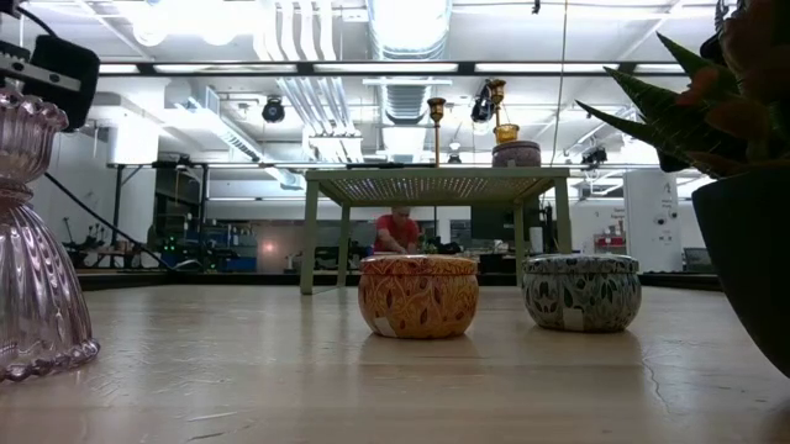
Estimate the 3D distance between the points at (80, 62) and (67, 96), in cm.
3.0
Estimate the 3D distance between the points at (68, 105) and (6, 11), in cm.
7.7
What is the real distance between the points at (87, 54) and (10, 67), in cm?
4.7
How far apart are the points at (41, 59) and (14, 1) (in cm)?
4.6
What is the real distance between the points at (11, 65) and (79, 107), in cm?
4.5
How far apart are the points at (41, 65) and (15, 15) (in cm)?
4.4
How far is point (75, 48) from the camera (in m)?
0.305
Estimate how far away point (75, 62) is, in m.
0.318
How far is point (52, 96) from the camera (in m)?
0.309
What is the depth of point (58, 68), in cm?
31.2
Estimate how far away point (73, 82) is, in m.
0.309
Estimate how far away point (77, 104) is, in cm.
30.6
